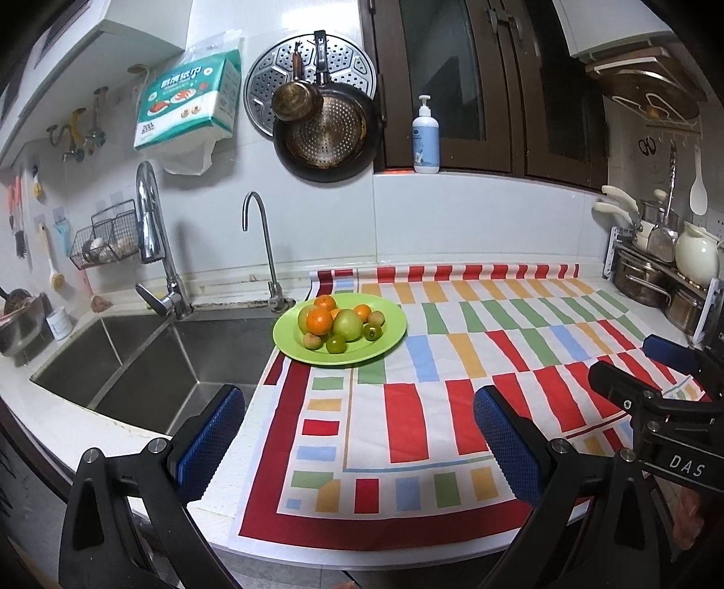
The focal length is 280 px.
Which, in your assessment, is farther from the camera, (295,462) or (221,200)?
(221,200)

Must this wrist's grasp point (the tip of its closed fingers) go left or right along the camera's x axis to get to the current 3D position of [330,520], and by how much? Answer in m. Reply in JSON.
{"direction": "left", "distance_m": 0.025}

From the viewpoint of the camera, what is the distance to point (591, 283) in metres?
0.57

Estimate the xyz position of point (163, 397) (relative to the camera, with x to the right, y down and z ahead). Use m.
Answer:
(-0.466, 0.213, 0.517)

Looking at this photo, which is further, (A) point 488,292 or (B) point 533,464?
(A) point 488,292

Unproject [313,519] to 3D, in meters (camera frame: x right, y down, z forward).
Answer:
(-0.040, 0.188, 0.192)

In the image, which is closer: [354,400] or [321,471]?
[321,471]

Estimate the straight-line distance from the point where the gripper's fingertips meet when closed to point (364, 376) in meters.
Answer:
0.24

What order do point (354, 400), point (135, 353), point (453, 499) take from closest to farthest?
point (453, 499) → point (354, 400) → point (135, 353)

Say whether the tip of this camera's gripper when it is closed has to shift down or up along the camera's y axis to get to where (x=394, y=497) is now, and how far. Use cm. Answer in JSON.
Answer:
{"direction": "down", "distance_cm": 13.8}

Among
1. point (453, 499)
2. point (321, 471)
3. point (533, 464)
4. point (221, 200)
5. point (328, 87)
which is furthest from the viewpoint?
point (221, 200)

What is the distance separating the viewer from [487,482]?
20.7cm

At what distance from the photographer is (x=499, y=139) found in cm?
55.1

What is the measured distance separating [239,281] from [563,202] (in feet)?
2.87

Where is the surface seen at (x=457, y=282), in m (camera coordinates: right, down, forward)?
(0.233, -0.060, 0.625)

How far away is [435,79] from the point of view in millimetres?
497

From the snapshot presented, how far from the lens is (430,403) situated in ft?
1.03

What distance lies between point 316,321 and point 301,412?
13.9 cm

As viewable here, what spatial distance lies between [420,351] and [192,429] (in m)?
0.36

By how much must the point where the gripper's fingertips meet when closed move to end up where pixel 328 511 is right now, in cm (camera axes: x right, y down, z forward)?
(-2.7, 14.8, 6.9)

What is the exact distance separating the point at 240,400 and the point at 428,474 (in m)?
0.21

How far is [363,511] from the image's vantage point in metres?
0.20

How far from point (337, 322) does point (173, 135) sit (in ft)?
1.66

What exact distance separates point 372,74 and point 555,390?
0.67 m

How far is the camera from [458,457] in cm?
24.1

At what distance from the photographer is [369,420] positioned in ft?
0.98

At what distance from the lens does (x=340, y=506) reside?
0.20m
